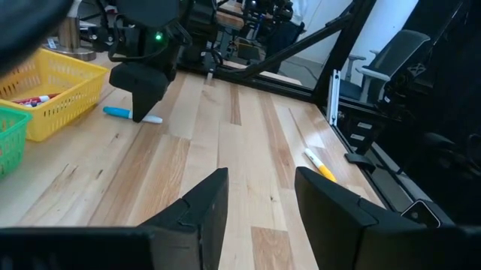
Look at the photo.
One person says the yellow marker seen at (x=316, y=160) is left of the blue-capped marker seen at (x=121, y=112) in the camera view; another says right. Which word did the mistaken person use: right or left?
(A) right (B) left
(B) left

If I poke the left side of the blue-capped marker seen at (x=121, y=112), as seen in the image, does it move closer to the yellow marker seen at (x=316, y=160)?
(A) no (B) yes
(B) yes

